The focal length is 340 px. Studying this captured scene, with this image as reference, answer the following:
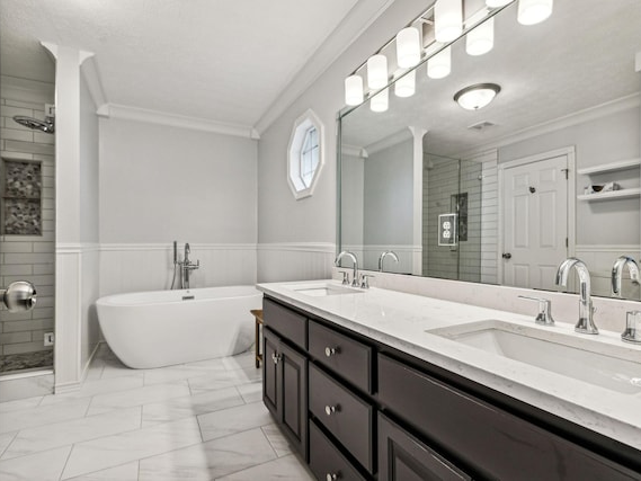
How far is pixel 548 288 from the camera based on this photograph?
119 cm

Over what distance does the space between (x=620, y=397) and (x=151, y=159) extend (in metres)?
4.14

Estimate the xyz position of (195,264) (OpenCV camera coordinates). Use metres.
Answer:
(-1.48, 0.28, 4.01)

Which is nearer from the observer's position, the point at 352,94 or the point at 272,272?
the point at 352,94

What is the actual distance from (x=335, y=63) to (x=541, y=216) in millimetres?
1964

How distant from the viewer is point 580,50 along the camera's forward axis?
1.09 m

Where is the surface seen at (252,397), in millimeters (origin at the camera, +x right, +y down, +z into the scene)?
(-470, 1086, 2365)

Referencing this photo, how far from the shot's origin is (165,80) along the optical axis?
9.85 feet

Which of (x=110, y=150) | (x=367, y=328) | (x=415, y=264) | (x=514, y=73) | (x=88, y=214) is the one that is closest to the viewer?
(x=367, y=328)

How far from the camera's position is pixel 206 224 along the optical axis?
411 cm

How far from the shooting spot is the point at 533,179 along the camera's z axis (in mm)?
1209

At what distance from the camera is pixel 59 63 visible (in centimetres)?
245

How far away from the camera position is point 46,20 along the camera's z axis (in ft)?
7.25

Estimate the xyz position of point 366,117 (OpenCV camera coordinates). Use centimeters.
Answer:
(30, -80, 223)

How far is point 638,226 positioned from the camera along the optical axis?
97 centimetres

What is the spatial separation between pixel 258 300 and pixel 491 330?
2390 millimetres

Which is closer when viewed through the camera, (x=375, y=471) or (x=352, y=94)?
(x=375, y=471)

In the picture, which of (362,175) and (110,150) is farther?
(110,150)

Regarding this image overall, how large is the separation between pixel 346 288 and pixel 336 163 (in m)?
0.98

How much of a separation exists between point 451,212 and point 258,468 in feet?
4.94

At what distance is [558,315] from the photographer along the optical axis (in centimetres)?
114

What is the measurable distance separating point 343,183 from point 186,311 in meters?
1.73

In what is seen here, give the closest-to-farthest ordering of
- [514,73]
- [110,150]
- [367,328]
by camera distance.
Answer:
[367,328]
[514,73]
[110,150]
